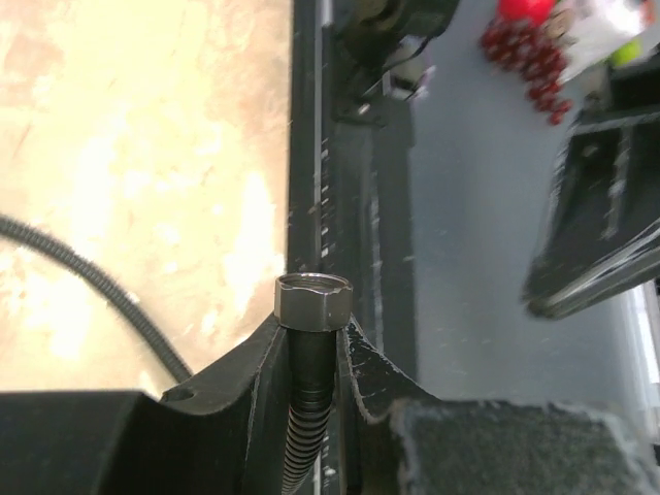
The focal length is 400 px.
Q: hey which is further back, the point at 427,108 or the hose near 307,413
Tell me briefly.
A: That's the point at 427,108.
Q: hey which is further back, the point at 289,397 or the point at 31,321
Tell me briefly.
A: That's the point at 31,321.
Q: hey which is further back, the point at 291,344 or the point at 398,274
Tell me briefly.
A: That's the point at 398,274.
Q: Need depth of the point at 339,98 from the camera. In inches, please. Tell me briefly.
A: 18.4 inches.
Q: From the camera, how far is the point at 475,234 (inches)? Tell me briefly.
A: Estimated at 20.2 inches.
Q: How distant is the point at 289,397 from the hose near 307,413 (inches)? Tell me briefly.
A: About 0.6 inches.
